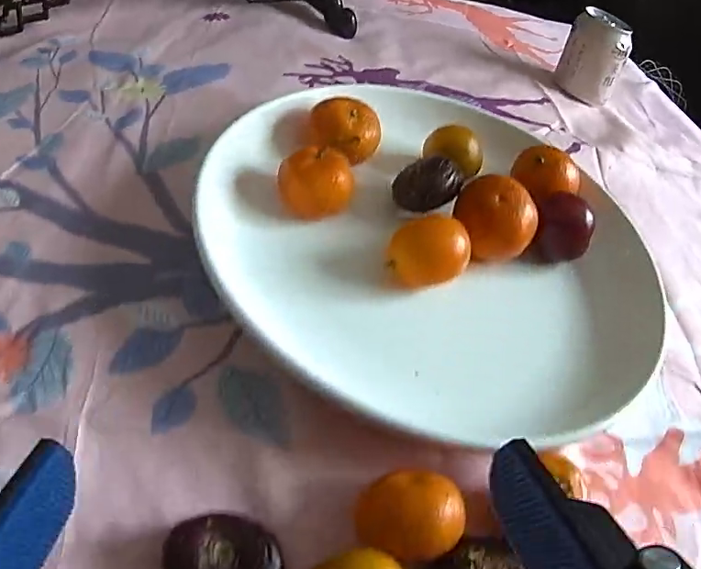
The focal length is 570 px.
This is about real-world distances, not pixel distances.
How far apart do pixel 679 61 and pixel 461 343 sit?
1332mm

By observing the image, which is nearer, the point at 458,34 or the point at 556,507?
the point at 556,507

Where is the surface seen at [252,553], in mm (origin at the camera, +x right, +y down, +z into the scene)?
(-30, 87, 165)

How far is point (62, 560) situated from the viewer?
0.523 feet

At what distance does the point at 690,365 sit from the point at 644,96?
0.408 m

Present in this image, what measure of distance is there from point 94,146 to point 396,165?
189 millimetres

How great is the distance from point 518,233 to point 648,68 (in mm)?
1197

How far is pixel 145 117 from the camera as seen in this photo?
1.125 feet

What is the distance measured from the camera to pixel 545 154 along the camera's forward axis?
32.4cm

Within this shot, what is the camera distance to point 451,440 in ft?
0.627

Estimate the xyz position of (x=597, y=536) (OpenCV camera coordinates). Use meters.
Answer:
(0.042, 0.041, 0.080)

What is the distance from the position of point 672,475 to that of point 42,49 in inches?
20.85

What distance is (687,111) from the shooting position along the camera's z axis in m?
1.240

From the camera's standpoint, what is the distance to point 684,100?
4.000ft

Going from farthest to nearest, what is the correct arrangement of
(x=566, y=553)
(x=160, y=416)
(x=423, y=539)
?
(x=160, y=416) > (x=423, y=539) > (x=566, y=553)

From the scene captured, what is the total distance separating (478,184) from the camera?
0.287m

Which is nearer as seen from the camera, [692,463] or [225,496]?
[225,496]

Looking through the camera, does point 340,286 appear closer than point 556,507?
No

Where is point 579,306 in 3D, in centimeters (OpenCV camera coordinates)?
(12.7, 1.2, 29.5)

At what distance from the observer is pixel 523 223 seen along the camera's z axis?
281 mm

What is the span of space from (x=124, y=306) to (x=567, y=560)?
21.3 centimetres

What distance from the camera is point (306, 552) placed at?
184mm

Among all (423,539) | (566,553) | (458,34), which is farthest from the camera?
(458,34)
